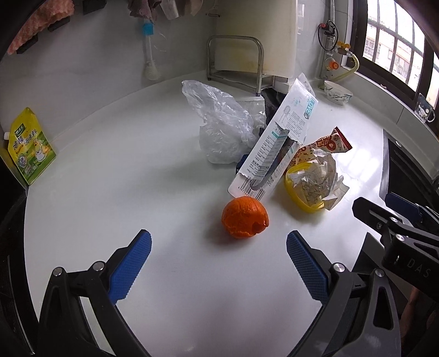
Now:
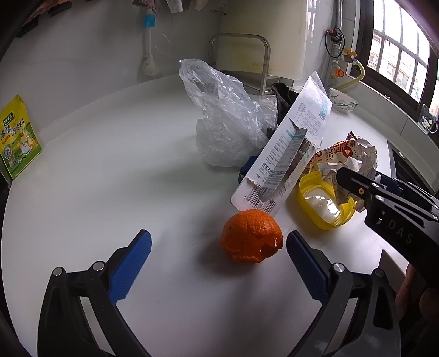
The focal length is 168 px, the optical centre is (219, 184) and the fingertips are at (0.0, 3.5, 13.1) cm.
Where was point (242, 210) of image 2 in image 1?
[236, 197]
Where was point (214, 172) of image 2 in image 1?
[214, 168]
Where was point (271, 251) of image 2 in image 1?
[260, 228]
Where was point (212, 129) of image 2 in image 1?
[212, 134]
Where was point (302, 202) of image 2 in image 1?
[289, 190]
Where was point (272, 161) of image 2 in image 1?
[259, 158]
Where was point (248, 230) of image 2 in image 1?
[240, 211]
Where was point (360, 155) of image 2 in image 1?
[343, 147]
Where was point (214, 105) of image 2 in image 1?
[212, 115]
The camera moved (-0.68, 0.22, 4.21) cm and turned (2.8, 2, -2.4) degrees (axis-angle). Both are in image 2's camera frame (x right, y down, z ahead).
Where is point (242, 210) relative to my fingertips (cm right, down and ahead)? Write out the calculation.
Match in image 1: (236, 197)
Lens distortion: too large to triangulate
Depth ≈ 13.1 cm
Right of the camera = (x - centre x) * depth / focal length = (242 - 219) * 13.1 / 168 = 1.8 cm
Down from the camera = (y - centre y) * depth / focal length = (210 - 184) * 13.1 / 168 = 2.0 cm
From the fingertips = (right, down, depth) - fingertips = (1.8, 2.0, 13.1) - (0.0, 3.5, 13.1) = (1.8, -1.5, 0.0) cm
Between the fingers? maybe
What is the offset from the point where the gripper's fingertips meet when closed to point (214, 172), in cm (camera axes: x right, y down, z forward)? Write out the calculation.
Match in image 1: (214, 168)
Lens distortion: small
Corrected for the turn = (214, 168) rotated by (-2.8, -2, 2.4) degrees = (209, 176)
Disparity in x = 209 - 214 = -5 px, too small to triangulate
Depth ≈ 19.4 cm
Right of the camera = (x - centre x) * depth / focal length = (214 - 219) * 19.4 / 168 = -0.6 cm
Down from the camera = (y - centre y) * depth / focal length = (172 - 184) * 19.4 / 168 = -1.4 cm
From the fingertips = (right, down, depth) - fingertips = (-0.6, -1.4, 19.4) - (0.0, 3.5, 13.1) = (-0.6, -4.9, 6.3) cm
Between the fingers? no
